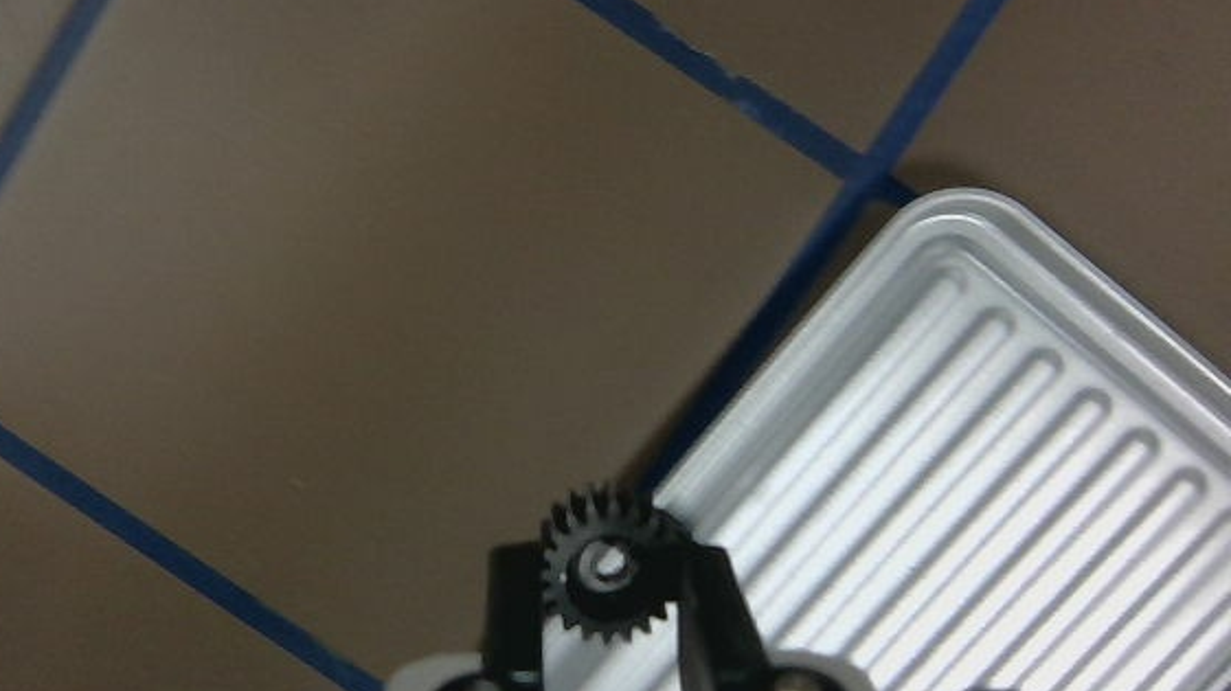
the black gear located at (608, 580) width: 1.9 cm
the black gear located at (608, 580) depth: 15.5 cm
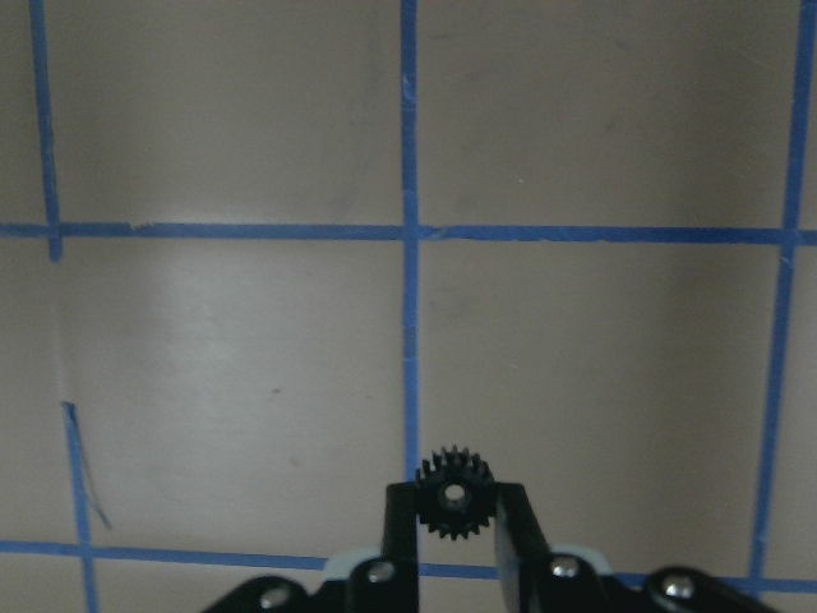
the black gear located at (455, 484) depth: 15.2 cm
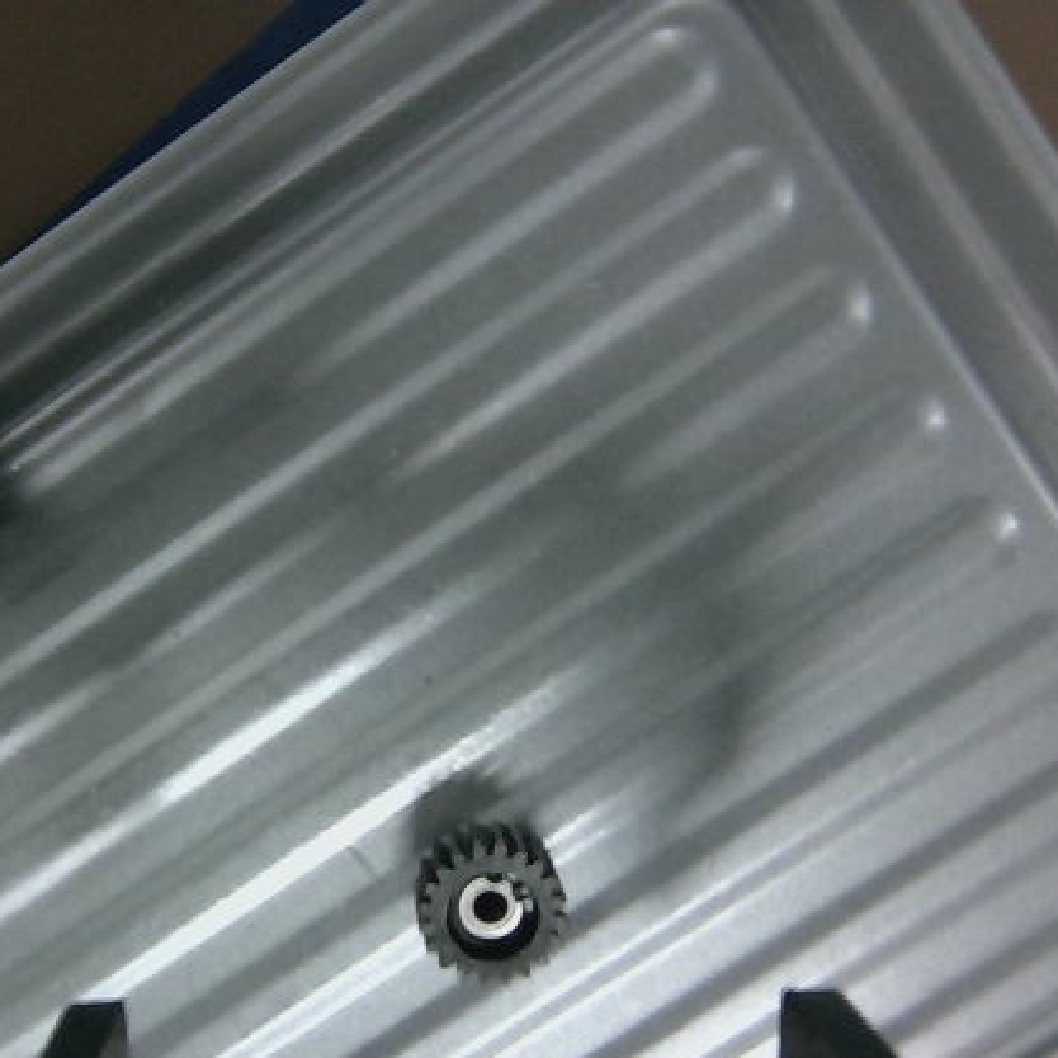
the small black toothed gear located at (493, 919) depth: 17.4 cm
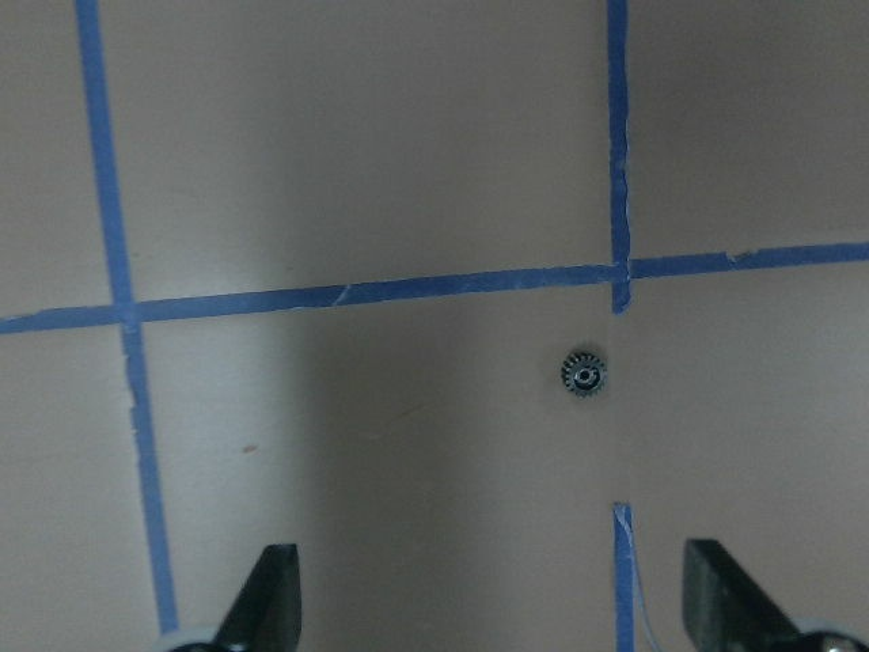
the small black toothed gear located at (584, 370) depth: 32.1 cm
